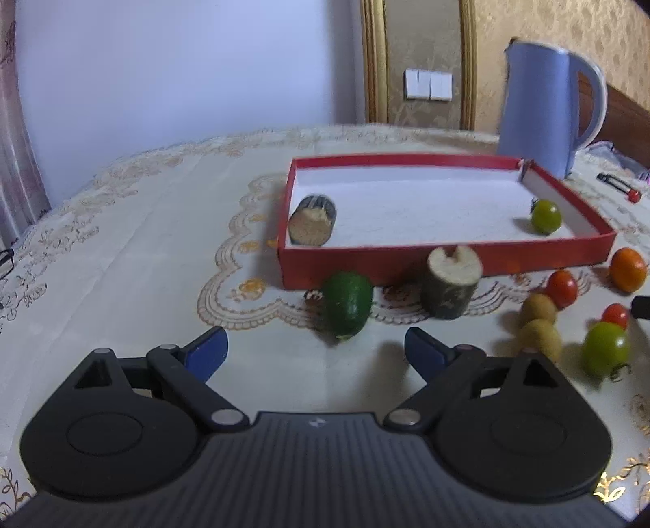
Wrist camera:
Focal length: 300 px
Does the camera see the point at (357, 179) from a shorter distance than the point at (531, 258)? Answer: no
Of the two, the point at (83, 304) and the point at (505, 92), which is closest to the camera? Answer: point at (83, 304)
Depth to the point at (473, 482), please. I need it in centimetres. Answer: 3.7
The point at (70, 256) — depth (centimetres)? Answer: 25.8
In this photo, does the point at (106, 444) lie less than 9.2 cm from the point the shot was taken from? Answer: yes
How far are the point at (473, 482) and the point at (531, 258) from each other (centimetres)? Answer: 20.3
how far is it the point at (70, 256) to the point at (106, 444)
I need it in centimetres. Answer: 32.5
